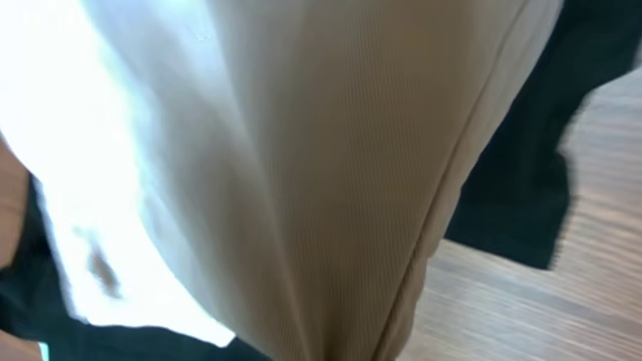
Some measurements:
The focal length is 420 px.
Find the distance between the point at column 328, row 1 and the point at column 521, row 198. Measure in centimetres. 16.2
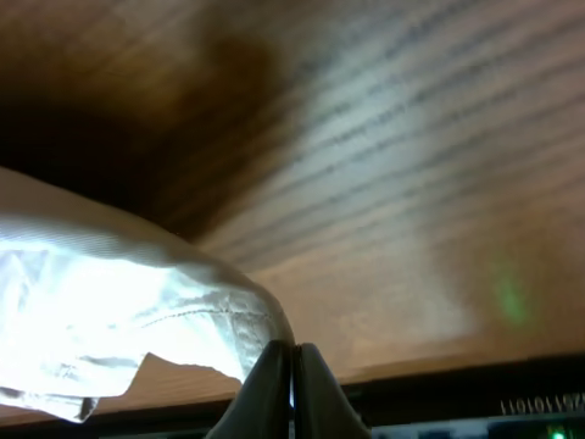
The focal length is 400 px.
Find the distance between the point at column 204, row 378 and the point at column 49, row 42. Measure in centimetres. 21.6
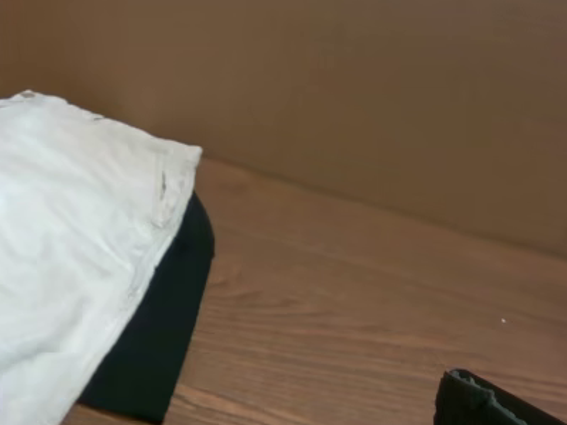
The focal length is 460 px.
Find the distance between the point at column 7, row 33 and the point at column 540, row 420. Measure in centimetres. 68.5
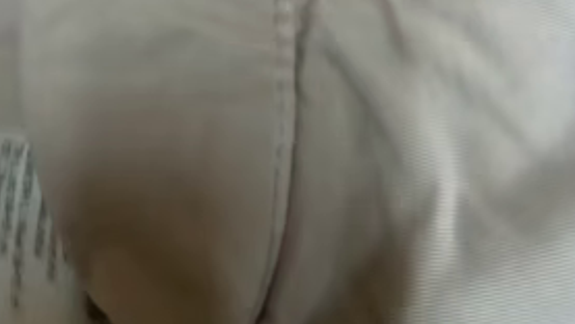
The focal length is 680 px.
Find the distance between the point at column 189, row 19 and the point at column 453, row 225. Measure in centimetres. 5.4
